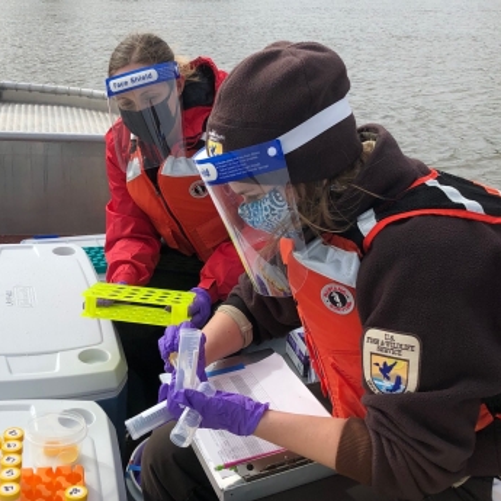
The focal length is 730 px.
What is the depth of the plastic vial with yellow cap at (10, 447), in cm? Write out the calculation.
Edge pixels: (1, 447), (23, 447)
True size ≈ 4.1 cm
Apparent size = 23 − 1 = 22 px
Depth = focal length × true size ÷ apparent size = 730 × 4.1 ÷ 22 = 136.0 cm
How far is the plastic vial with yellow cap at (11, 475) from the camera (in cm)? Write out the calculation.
Edge pixels: (0, 475), (21, 475)
True size ≈ 4.0 cm
Apparent size = 21 − 0 = 21 px
Depth = focal length × true size ÷ apparent size = 730 × 4.0 ÷ 21 = 139.0 cm
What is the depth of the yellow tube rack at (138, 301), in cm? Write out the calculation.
Edge pixels: (83, 298), (188, 310)
True size ≈ 30.4 cm
Apparent size = √((188 − 83)² + (310 − 298)²) = 106 px
Depth = focal length × true size ÷ apparent size = 730 × 30.4 ÷ 106 = 209.4 cm
